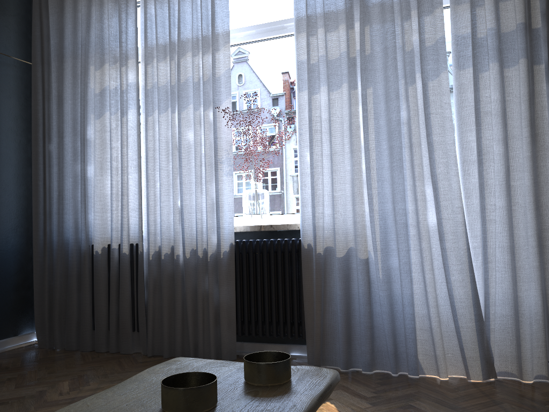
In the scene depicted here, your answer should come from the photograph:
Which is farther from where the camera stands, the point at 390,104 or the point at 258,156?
the point at 258,156

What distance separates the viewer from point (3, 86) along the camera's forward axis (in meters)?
3.54

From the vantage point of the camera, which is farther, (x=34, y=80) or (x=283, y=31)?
(x=34, y=80)

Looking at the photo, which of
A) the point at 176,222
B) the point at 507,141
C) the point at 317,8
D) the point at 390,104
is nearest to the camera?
the point at 507,141

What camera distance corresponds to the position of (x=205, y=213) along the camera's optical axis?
9.93 ft

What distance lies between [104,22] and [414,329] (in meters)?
2.92

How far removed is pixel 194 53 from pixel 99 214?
1.27 meters

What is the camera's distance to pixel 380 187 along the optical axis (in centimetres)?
264

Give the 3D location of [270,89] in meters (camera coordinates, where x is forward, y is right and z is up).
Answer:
(3.33, -0.03, 0.87)

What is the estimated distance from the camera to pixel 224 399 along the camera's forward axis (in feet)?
2.05

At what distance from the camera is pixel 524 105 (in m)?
2.45

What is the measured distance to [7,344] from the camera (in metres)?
3.44

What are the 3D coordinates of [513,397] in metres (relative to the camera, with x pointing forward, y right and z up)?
(2.15, 1.08, -0.83)

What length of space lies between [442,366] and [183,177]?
6.13 feet

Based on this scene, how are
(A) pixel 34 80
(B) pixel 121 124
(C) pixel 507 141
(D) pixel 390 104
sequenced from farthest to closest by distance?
(A) pixel 34 80 > (B) pixel 121 124 > (D) pixel 390 104 > (C) pixel 507 141

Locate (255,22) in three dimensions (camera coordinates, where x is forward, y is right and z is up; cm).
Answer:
(339, -14, 136)

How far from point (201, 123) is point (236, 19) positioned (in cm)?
93

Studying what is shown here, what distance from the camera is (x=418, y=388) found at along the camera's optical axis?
231 cm

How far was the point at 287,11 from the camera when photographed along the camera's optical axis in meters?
3.31

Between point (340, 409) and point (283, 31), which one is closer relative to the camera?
point (340, 409)

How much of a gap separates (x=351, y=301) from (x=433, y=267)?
19.2 inches

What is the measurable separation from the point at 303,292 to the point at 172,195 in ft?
3.44

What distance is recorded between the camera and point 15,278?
11.7 ft
